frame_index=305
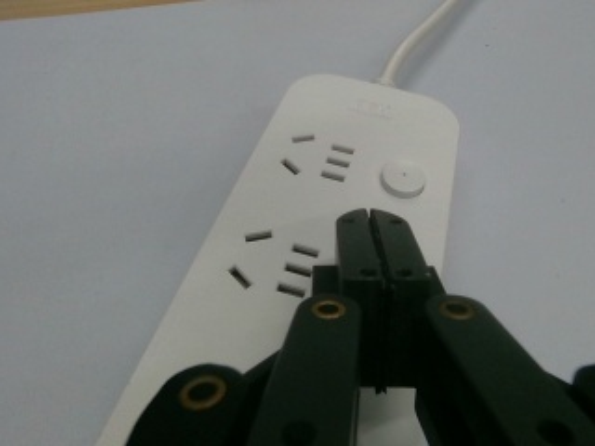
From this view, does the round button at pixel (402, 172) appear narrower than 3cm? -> yep
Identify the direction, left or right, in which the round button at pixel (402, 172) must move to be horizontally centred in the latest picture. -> left
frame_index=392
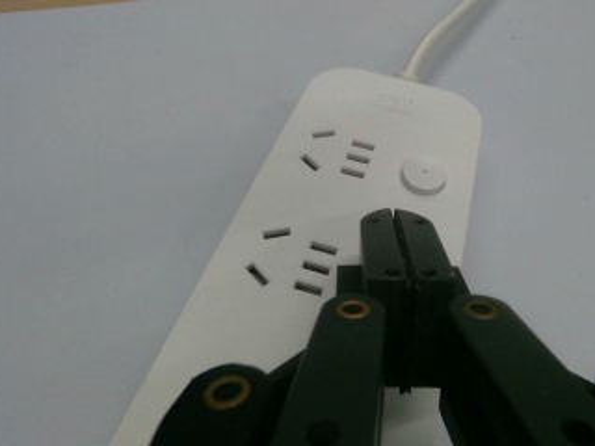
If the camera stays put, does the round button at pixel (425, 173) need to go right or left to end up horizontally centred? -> left
